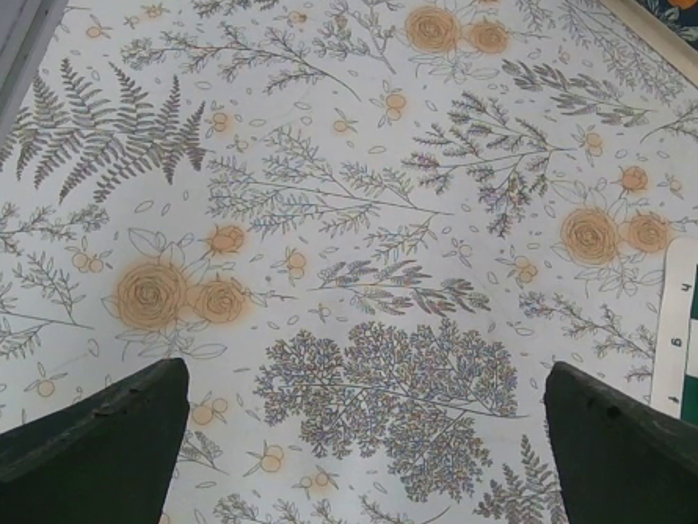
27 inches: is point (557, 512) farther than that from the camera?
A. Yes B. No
B. No
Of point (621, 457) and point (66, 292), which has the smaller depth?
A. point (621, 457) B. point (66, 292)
A. point (621, 457)
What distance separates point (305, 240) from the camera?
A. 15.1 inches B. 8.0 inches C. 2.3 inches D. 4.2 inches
A. 15.1 inches
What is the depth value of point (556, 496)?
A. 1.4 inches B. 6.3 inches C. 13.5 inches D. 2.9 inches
C. 13.5 inches
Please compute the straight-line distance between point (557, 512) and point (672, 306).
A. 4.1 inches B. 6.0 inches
B. 6.0 inches
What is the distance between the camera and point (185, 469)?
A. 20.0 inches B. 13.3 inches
B. 13.3 inches
